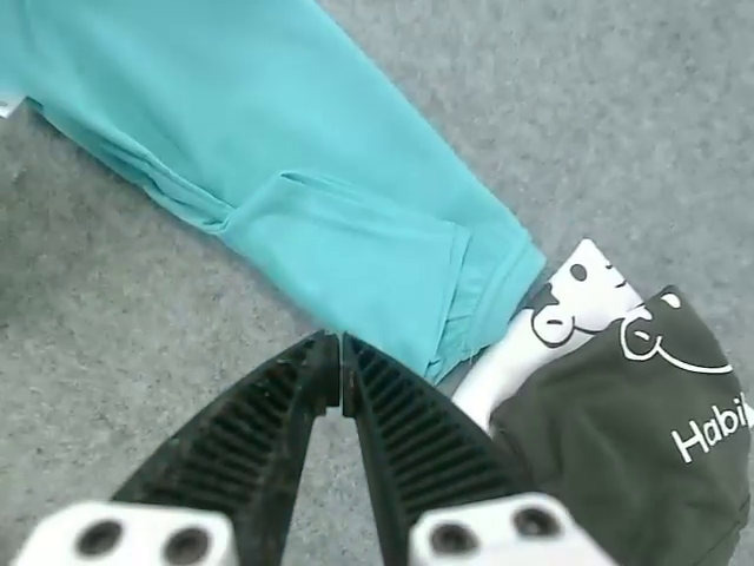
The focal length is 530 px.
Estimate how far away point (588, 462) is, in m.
0.296
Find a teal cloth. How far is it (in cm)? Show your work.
Pixel: (239, 109)
Endpoints: (204, 232), (348, 37)
Apparent span = √((348 − 204)² + (232 − 37)²) = 242 px
Physical span ≈ 13.4 cm
Distance = focal length × physical span ÷ apparent span = 530 × 13.4 ÷ 242 = 29.3 cm
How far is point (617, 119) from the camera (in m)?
0.335
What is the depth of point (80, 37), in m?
0.274
